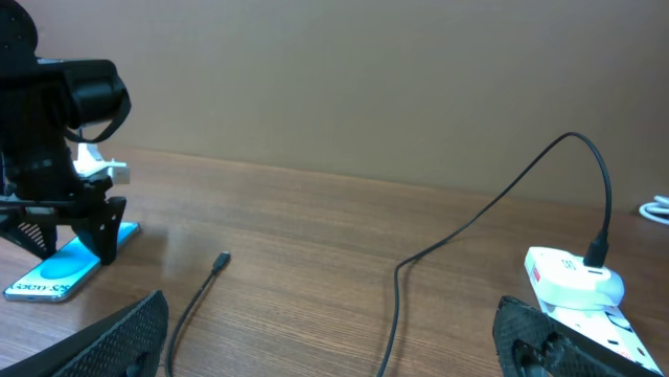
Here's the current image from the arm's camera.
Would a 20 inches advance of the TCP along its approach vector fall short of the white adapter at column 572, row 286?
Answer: No
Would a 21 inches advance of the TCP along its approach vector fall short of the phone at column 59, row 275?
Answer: No
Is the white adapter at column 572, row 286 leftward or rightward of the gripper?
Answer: Right
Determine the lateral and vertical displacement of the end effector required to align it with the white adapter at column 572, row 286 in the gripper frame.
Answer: Right: 8.6 inches, then down: 5.4 inches
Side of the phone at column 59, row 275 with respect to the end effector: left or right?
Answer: Left
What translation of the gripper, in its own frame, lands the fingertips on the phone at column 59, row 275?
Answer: Left: 11.8 inches, then down: 6.7 inches, then forward: 8.7 inches
